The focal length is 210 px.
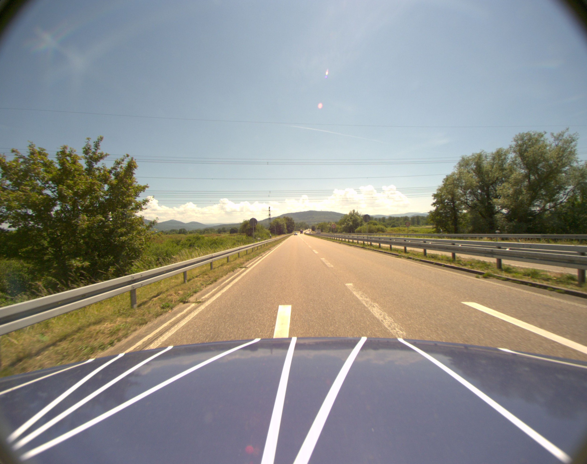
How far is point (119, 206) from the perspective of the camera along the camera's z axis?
24.7 feet

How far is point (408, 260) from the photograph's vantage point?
9792 millimetres

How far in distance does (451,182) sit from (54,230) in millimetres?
44244

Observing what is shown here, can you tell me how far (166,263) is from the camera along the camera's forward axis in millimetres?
22849

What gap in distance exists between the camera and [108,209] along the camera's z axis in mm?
7393

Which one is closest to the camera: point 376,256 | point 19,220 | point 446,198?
point 19,220

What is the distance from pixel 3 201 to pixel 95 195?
1.84m

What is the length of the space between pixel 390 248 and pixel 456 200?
33461mm

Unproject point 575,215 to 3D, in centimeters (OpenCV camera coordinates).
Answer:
(3551, -239, 2608)

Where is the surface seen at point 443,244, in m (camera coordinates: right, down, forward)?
(7.29, 0.48, 10.13)

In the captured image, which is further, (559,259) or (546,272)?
(546,272)

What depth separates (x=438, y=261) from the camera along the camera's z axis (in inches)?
349

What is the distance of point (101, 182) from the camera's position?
7006 millimetres

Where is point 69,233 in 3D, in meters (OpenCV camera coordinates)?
(-7.34, -0.05, 6.71)

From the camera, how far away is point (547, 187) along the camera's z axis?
2549 cm

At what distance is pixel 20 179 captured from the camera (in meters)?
6.97

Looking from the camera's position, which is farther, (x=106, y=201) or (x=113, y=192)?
(x=106, y=201)

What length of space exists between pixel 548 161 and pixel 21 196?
44.5 m

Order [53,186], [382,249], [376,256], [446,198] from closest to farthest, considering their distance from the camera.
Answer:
[53,186]
[376,256]
[382,249]
[446,198]

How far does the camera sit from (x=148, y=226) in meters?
8.85

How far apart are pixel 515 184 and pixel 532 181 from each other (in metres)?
2.81

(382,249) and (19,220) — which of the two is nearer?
(19,220)

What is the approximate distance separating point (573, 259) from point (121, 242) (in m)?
12.8
